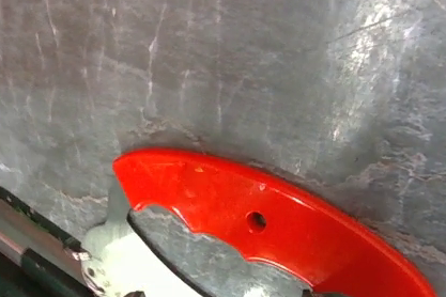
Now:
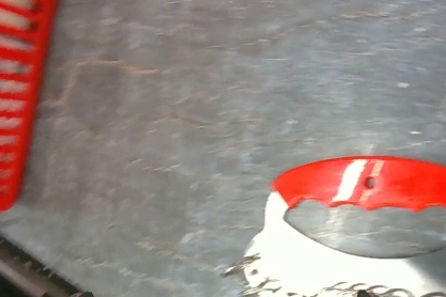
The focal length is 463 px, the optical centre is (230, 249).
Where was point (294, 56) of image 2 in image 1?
out of view
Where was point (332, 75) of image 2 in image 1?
out of view
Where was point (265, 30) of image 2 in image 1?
out of view
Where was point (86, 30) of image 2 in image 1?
out of view
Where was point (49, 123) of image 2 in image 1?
out of view
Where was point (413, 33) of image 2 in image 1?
out of view
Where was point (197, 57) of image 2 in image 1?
out of view
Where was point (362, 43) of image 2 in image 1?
out of view
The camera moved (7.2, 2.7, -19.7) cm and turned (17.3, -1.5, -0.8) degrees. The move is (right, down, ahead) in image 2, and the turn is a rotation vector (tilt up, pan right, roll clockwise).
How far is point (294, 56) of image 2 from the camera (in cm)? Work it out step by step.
Same point in image 1: out of view, so can't triangulate
Estimated depth ≈ 26.9 cm
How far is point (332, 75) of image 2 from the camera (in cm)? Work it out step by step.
Same point in image 1: out of view, so can't triangulate
Estimated depth ≈ 25.9 cm
